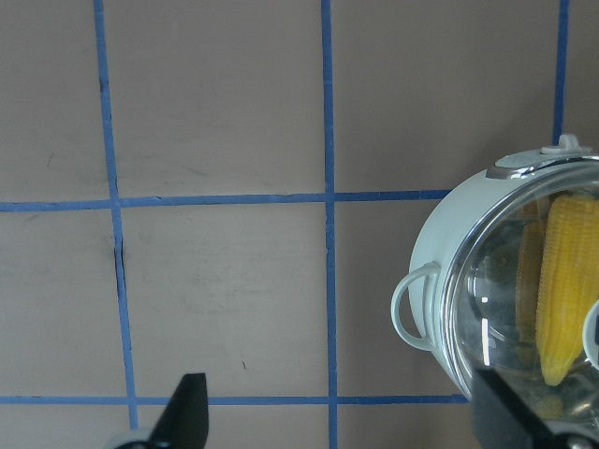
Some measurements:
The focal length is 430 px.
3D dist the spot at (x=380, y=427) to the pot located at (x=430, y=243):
25.1 cm
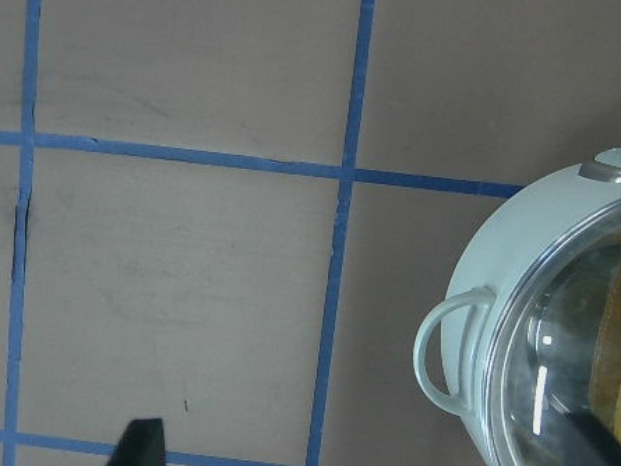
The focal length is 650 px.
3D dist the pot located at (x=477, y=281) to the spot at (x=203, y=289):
20.9 cm
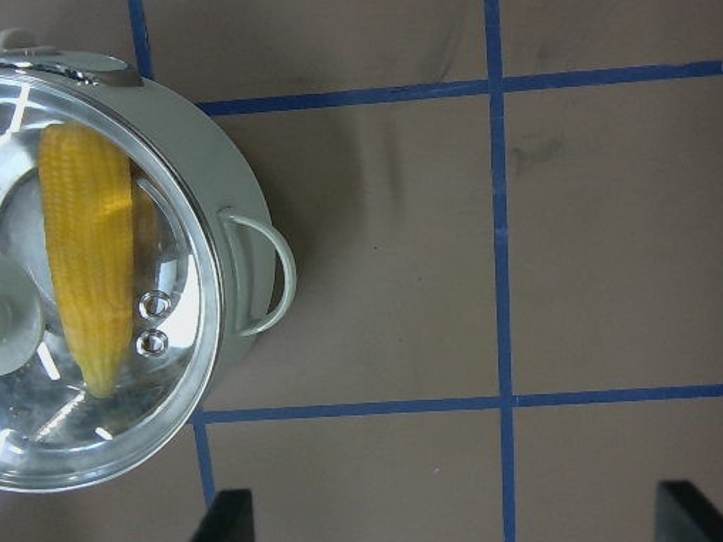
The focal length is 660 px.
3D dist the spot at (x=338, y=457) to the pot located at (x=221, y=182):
25.8 cm
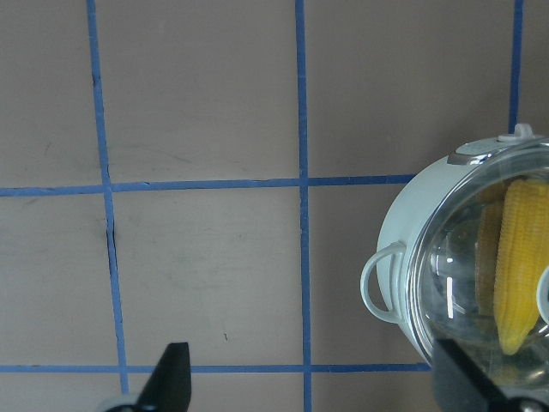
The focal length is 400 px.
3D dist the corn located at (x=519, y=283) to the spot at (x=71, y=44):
55.2 cm
